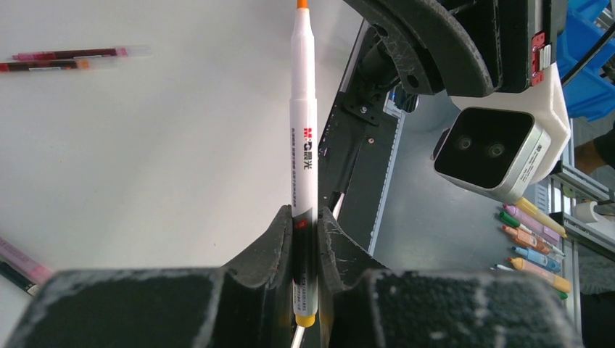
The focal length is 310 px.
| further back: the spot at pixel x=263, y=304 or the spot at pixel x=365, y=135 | spot at pixel x=365, y=135 |
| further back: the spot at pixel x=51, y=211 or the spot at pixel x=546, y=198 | spot at pixel x=546, y=198 |
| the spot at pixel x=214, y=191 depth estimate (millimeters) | 404 |
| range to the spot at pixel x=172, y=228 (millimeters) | 373 |
